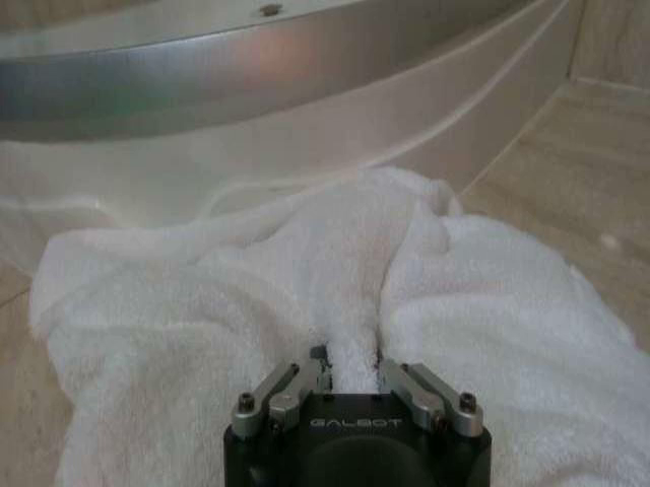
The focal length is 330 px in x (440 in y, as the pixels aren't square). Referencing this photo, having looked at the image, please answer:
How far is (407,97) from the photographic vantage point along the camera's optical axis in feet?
1.22

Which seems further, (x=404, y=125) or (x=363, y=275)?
(x=404, y=125)

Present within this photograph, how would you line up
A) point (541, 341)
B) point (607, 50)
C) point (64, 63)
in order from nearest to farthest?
point (541, 341) → point (64, 63) → point (607, 50)

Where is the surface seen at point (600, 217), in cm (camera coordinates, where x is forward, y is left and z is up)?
(39.9, -32.4, 2.9)

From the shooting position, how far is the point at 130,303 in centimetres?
24.9

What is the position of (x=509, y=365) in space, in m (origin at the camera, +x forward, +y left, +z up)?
(0.194, -0.104, -0.051)

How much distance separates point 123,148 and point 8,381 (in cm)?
21.9

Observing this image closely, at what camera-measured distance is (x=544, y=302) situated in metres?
0.22

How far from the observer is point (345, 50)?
329 mm

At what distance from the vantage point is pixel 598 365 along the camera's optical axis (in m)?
0.19

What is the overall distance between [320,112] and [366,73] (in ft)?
0.18

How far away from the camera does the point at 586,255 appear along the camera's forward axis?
1.193 ft

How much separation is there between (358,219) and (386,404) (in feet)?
0.46

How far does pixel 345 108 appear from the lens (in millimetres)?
349

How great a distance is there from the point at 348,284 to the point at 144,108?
0.820 feet

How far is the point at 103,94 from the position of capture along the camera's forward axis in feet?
1.05

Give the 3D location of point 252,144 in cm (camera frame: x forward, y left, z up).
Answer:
(34.1, 8.1, 8.1)

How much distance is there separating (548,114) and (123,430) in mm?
672

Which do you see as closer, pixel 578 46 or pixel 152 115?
pixel 152 115

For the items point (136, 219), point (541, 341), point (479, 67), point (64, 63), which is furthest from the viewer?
point (479, 67)

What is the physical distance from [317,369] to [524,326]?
0.456ft

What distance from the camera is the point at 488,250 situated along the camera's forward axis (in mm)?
251

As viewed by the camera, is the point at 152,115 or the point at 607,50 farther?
the point at 607,50
